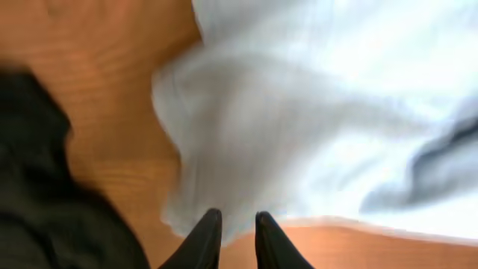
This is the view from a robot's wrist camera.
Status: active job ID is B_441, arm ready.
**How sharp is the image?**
Very blurry and out of focus.

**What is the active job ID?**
The active job ID is B_441.

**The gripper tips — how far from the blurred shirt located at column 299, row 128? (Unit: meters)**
0.106 metres

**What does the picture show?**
A blurry close view of pale, crumpled fabric on an orange-brown surface, with a dark shape at the left and two dark gripper tips at the bottom edge.

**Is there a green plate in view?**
No, there is no green plate in view.

